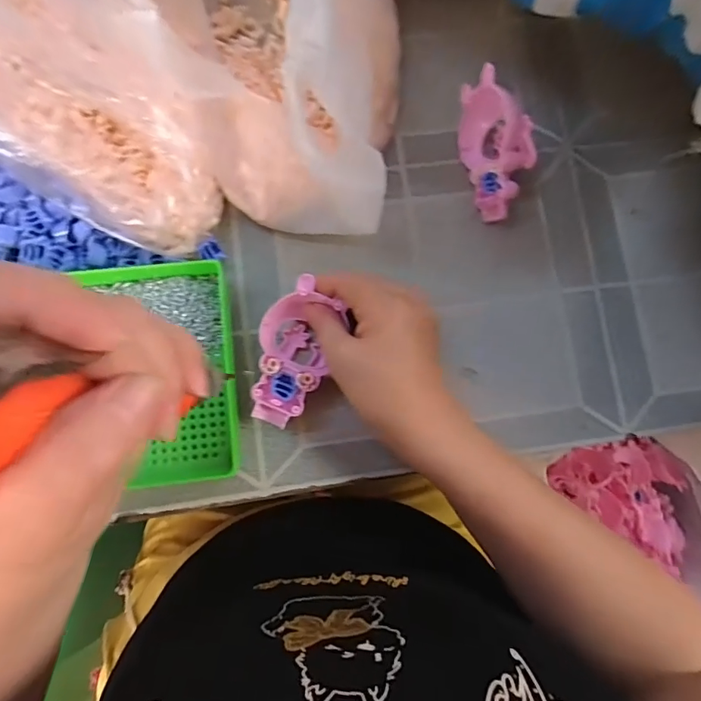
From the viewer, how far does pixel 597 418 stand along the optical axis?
347mm

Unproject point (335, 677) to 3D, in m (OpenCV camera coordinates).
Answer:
(-0.006, 0.139, 0.193)

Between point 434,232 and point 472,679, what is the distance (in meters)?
0.290

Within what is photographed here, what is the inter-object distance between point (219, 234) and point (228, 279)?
37 mm

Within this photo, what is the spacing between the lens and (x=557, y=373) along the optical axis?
1.149 feet

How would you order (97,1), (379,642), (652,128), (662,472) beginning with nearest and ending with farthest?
(379,642) < (97,1) < (652,128) < (662,472)

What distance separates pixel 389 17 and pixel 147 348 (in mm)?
352

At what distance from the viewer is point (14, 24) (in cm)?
27.2

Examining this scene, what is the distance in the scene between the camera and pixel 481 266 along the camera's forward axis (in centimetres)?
36.4

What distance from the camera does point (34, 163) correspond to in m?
0.301

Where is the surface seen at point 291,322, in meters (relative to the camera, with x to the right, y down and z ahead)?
(-0.044, -0.021, 0.344)

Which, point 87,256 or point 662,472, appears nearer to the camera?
point 87,256

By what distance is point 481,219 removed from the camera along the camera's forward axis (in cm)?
36.2

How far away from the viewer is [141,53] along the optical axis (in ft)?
0.968

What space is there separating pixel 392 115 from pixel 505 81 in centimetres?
10.9

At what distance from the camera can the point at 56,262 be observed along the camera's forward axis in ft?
1.046

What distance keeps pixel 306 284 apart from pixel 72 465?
0.707 feet

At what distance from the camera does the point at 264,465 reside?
1.093 feet

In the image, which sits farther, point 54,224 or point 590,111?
point 590,111

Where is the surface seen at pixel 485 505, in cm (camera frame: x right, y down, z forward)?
(8.3, 9.6, 28.1)

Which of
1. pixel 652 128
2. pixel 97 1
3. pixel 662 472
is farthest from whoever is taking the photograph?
pixel 662 472

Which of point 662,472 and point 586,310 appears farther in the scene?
point 662,472

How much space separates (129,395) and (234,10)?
376mm
